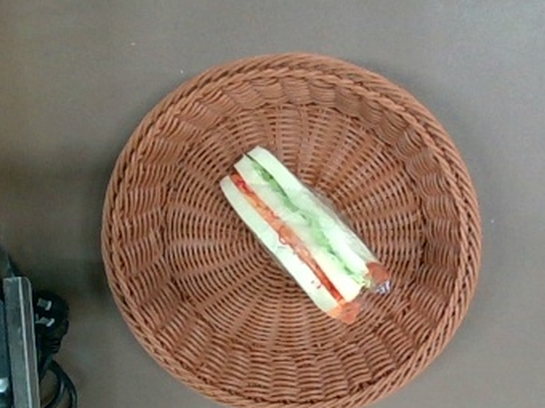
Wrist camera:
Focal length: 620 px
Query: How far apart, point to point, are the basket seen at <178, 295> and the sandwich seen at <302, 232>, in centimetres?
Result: 15.5cm.
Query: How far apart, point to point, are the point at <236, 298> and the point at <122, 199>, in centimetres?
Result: 13.0cm.
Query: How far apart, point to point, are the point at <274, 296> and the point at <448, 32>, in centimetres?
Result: 25.4cm.
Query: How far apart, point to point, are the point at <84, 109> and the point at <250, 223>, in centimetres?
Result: 17.7cm.
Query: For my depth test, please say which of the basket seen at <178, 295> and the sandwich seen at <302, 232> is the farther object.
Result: The basket.
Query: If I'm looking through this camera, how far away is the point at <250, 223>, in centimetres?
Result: 46.5cm.
